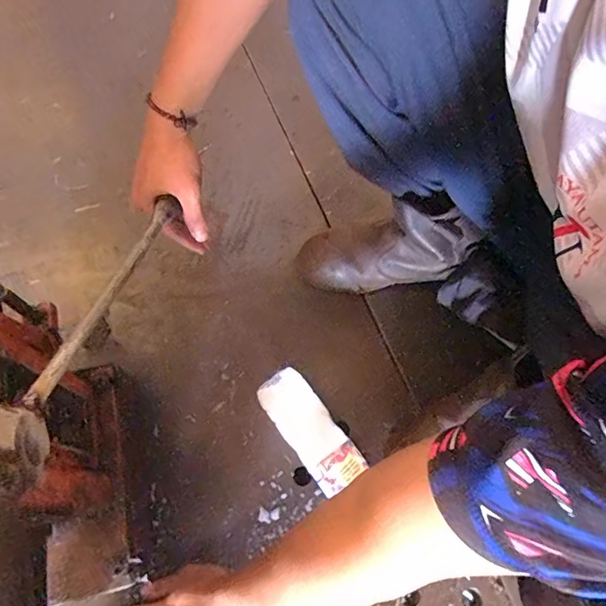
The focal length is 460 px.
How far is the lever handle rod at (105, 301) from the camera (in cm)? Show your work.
Edges: (174, 198), (25, 405)
Real span ≈ 21.9 cm
Apparent span = √((174 - 25)² + (405 - 198)²) = 255 px
Distance from the camera = focal length · real span / apparent span = 460 · 21.9 / 255 = 39.5 cm
